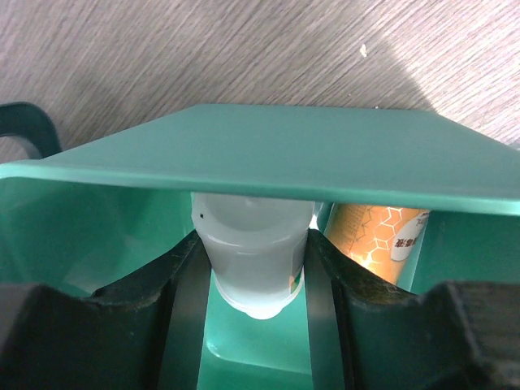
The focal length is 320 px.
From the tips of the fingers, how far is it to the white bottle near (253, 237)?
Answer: That's about 0.043 m.
